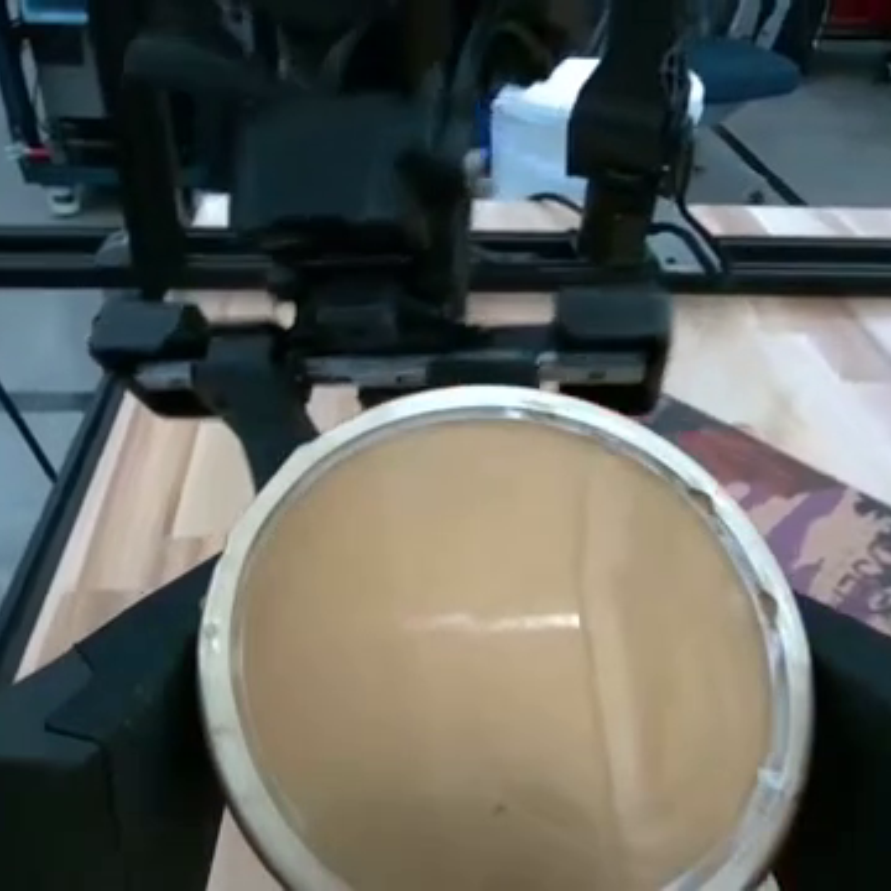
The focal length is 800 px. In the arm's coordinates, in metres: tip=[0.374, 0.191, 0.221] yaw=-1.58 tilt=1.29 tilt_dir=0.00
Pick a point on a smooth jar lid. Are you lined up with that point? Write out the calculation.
Smooth jar lid: pixel (503, 644)
Where the gripper would land if lowered straight down: (482, 587)
Offset right in the image ≈ 0.000 m
Offset up in the image ≈ -0.025 m
Image right, in the arm's axes = (cos(yaw), sin(yaw)) = (cos(-1.58), sin(-1.58)) = (-0.009, -1.000)
Image up, in the arm's axes = (-sin(yaw), cos(yaw)) = (1.000, -0.009)
Move = offset right * image right + offset up * image up = 0.000 * (-0.009, -1.000) + (-0.025) * (1.000, -0.009) = (-0.025, 0.000) m
Goal = tip + move = (0.374, 0.191) + (-0.025, 0.000) = (0.349, 0.191) m
Distance to move = sqrt((-0.025)^2 + 0.000^2) = 0.025 m
Lined up (within 0.02 m)? 0.025 >= 0.02, so no
